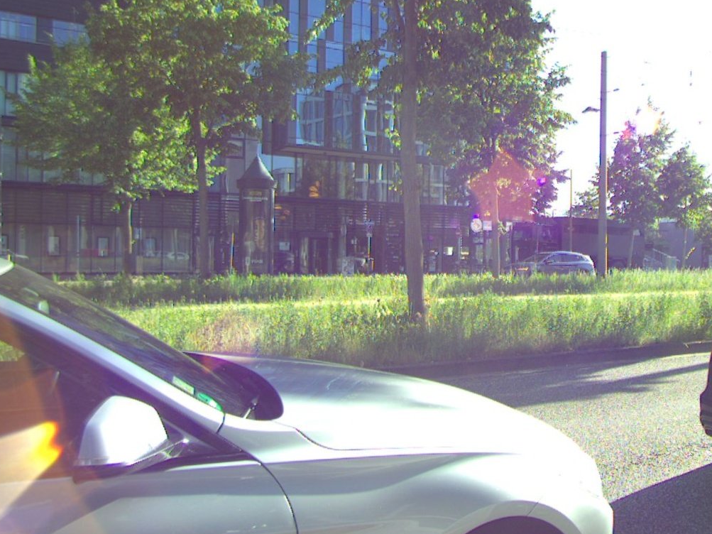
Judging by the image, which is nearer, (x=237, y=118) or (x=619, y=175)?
(x=237, y=118)

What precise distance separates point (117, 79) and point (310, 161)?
113ft

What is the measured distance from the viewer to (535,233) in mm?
41228

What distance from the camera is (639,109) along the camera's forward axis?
139 feet

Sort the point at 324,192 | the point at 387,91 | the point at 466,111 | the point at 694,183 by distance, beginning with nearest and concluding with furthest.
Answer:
1. the point at 387,91
2. the point at 466,111
3. the point at 694,183
4. the point at 324,192

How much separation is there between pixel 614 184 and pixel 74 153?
30.8m

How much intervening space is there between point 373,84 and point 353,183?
4678 cm

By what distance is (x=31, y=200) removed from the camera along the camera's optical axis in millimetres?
40508

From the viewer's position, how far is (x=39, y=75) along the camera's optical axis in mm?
26635

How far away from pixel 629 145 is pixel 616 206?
4371mm

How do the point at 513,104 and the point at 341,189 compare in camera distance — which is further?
the point at 341,189

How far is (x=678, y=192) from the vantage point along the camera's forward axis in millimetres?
27843

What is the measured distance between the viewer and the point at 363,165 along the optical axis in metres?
55.3

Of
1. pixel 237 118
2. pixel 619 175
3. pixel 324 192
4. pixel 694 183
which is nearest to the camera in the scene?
pixel 237 118

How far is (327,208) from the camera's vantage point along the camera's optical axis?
1895 inches

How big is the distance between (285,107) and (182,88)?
373cm

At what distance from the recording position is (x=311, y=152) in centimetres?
5034

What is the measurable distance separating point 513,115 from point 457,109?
2943 millimetres

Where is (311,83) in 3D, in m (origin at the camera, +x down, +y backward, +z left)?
(-2.29, -9.06, 0.56)

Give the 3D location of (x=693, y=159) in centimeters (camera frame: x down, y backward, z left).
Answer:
(-427, -2788, -1396)

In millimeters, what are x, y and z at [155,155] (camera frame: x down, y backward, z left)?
(-4789, -31781, 8921)

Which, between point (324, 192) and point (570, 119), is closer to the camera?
point (570, 119)

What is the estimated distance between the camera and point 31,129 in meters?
27.3
